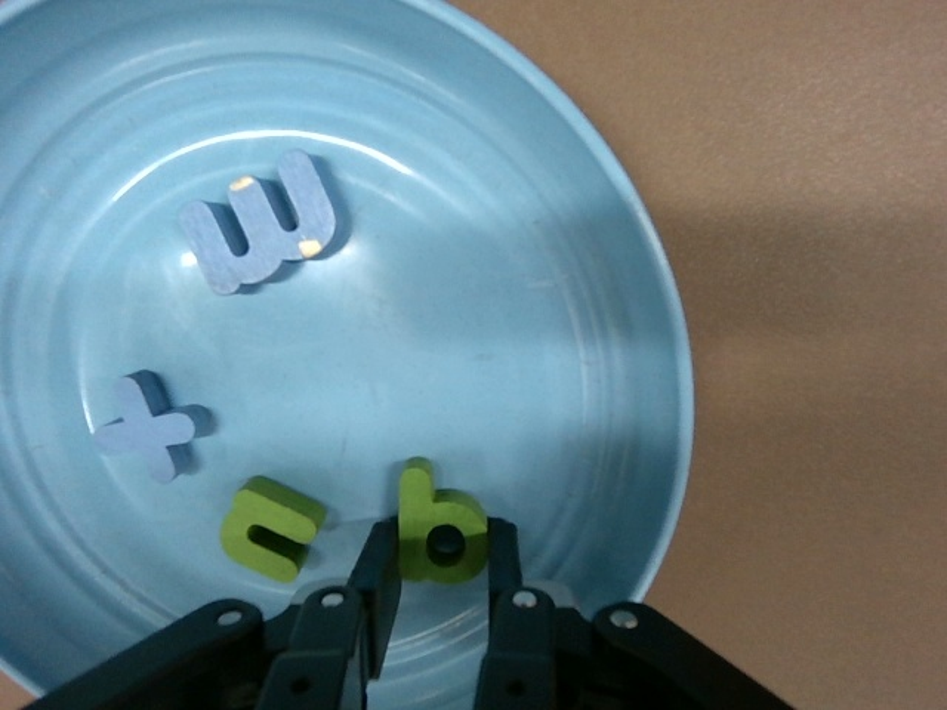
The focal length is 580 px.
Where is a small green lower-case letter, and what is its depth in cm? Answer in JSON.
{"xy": [271, 524], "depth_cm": 15.6}
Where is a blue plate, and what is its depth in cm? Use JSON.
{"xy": [489, 324], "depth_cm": 14.6}
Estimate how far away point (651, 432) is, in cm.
13.4
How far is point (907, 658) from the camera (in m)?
0.165
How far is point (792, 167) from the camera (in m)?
0.138
